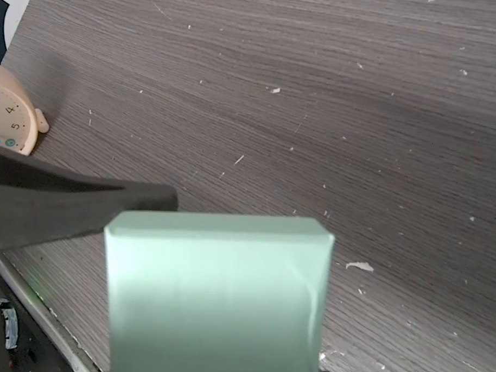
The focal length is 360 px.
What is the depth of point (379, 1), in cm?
25.9
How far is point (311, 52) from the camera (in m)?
0.28
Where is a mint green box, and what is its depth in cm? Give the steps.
Location: (215, 280)
Edge pixels: (110, 357), (317, 357)
Span in pixels = 317 - 110 = 207 px
Real span: about 4.6 cm
Depth = focal length * real span / span in pixels = 360 * 4.6 / 207 = 8.0 cm
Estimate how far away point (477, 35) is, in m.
0.22
